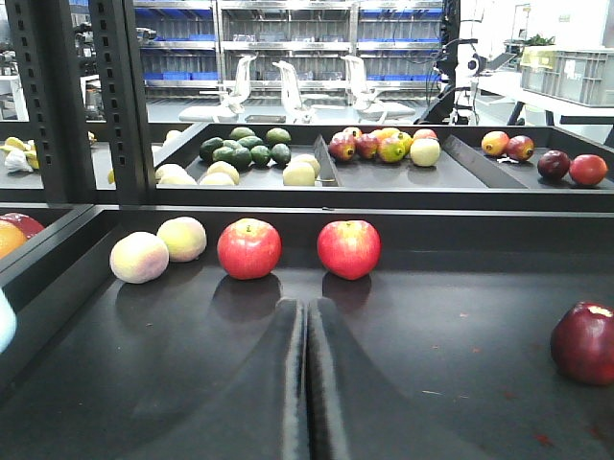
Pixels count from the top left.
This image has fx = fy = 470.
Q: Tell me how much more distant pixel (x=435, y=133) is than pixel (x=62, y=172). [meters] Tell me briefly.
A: Along the optical axis, pixel (x=435, y=133) is offset behind pixel (x=62, y=172) by 0.688 meters.
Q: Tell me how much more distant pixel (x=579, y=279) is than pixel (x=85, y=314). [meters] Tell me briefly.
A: Along the optical axis, pixel (x=579, y=279) is offset behind pixel (x=85, y=314) by 0.101 meters.
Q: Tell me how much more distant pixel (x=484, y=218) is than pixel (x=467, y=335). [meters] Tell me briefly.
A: Along the optical axis, pixel (x=484, y=218) is offset behind pixel (x=467, y=335) by 0.210 meters.
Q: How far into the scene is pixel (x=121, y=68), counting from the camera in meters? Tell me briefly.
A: The range from the camera to pixel (x=121, y=68) is 0.777 meters.
